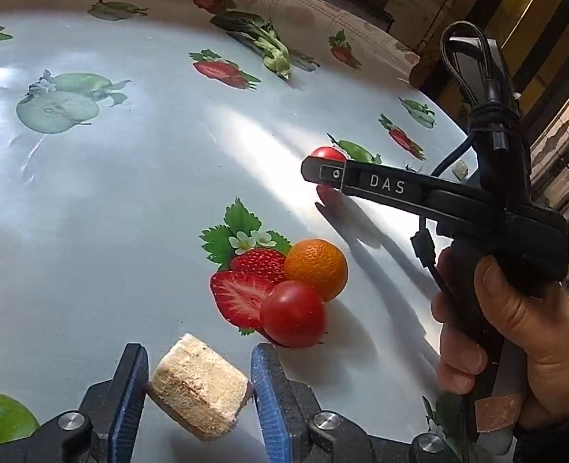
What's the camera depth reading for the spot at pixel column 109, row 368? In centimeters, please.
12.3
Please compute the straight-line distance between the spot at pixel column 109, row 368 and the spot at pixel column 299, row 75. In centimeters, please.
42.4
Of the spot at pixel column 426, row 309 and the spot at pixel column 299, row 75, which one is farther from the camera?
spot at pixel column 299, row 75
